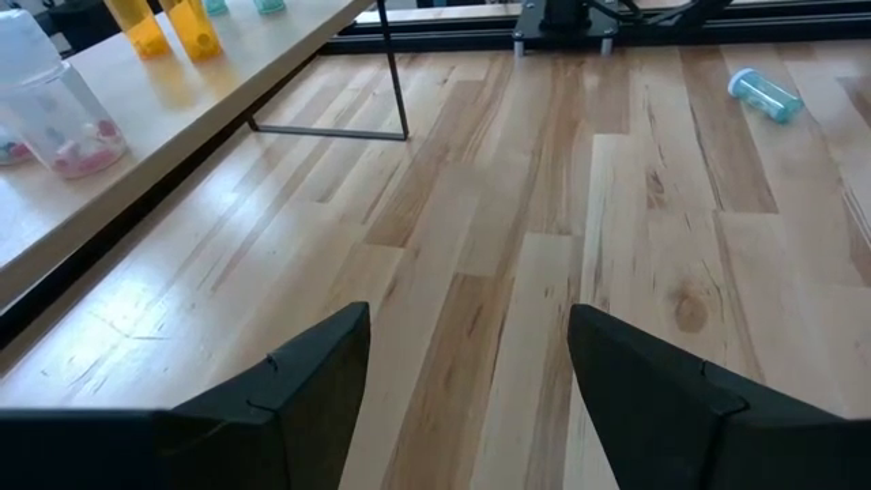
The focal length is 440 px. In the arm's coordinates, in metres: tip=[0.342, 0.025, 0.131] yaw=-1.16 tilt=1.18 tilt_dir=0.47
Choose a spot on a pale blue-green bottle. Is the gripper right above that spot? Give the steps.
Pale blue-green bottle: at (754, 89)
Going straight down, the gripper lands: below the picture
Offset right in the picture ~ 0.270 m
Offset up in the picture ~ 0.332 m
Picture right, in the arm's axes = (cos(yaw), sin(yaw)) = (cos(-1.16), sin(-1.16)) = (0.399, -0.917)
Picture up, in the arm's axes = (-sin(yaw), cos(yaw)) = (0.917, 0.399)
Move = offset right * picture right + offset up * picture up = 0.270 * (0.399, -0.917) + 0.332 * (0.917, 0.399) = (0.412, -0.115) m
New position = tip + move = (0.342, 0.025) + (0.412, -0.115) = (0.754, -0.090) m
Distance to move = sqrt(0.412**2 + (-0.115)**2) = 0.428 m
Lined up (within 0.02 m)? 0.428 >= 0.02, so no
